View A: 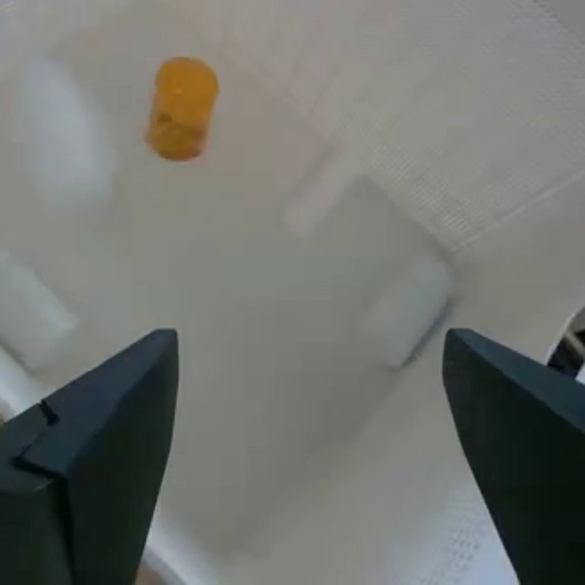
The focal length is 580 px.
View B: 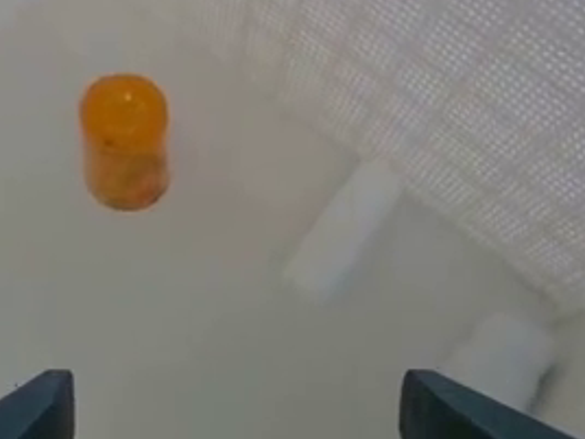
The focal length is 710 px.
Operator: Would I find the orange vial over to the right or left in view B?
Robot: Left
